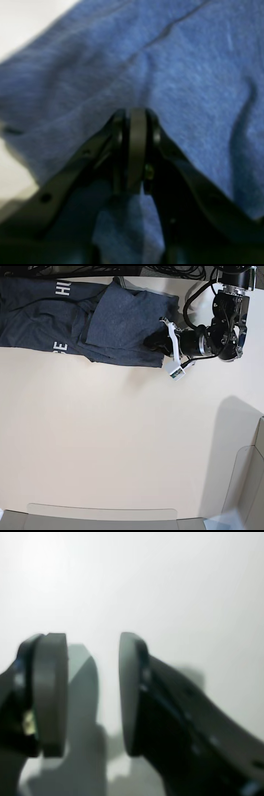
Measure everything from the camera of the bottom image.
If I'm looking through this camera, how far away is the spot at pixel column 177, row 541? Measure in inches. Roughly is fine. 6
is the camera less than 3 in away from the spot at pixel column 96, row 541 No
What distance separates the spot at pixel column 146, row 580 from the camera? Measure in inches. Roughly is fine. 6
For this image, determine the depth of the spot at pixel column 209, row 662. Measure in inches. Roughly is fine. 6
